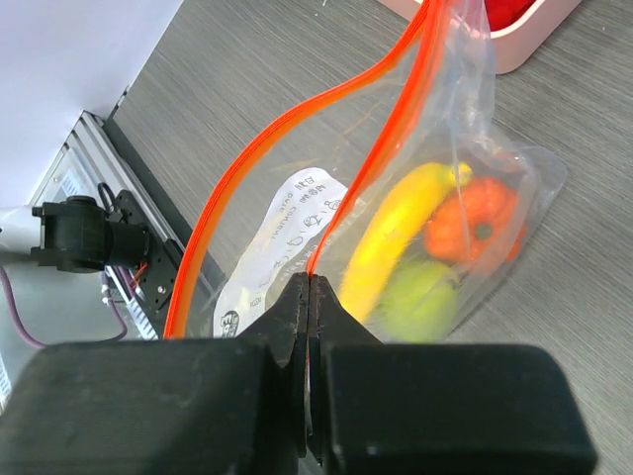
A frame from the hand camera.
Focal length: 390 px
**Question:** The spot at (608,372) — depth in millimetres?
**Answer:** 297 mm

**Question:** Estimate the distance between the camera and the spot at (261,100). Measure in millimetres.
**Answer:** 496 mm

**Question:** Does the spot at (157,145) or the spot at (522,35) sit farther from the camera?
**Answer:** The spot at (157,145)

